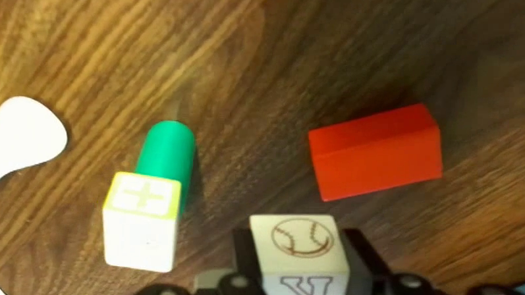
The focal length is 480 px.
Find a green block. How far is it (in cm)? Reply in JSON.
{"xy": [168, 149], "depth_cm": 24.4}
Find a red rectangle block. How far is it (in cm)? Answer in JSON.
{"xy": [375, 153], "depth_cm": 23.4}
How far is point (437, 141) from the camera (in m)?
0.228
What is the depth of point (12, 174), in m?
0.296
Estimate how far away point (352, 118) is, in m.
0.256
